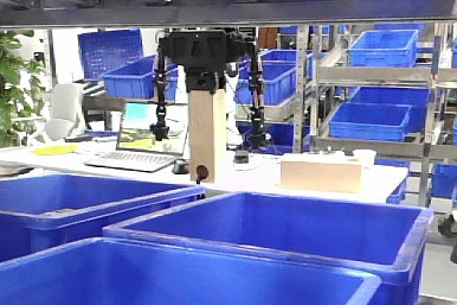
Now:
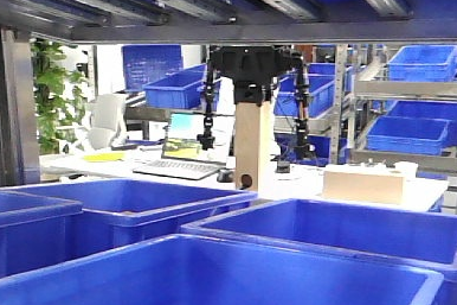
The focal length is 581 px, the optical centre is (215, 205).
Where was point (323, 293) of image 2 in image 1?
[255, 300]
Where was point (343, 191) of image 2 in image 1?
[301, 181]
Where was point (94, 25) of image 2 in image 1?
[21, 8]
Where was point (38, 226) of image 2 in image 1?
out of view
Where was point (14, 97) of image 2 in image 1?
out of view
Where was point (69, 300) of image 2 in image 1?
out of view
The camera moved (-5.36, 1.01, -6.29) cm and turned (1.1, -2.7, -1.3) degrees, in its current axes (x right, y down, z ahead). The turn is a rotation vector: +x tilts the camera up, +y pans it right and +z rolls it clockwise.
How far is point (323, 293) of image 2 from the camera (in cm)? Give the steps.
Match in image 1: (255, 300)
Lens distortion: small
With the camera's turn undone = (255, 300) rotated by (-1.1, 2.7, 1.3) degrees = (280, 313)
Shift in x = 280 - 323 = -43 px
Pixels from centre = 280 - 215 = 65 px
Depth = (focal length * move right - pixels from centre * move ahead) / shift = (581 * (-5.36) - 65 * (-6.29)) / (-43) = (-3114.16 - (-408.85)) / (-43) = -2705.31 / (-43) = 62.9 cm
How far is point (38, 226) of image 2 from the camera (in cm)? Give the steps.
Match in image 1: out of view, so can't triangulate
Estimated depth: about 73.5 cm
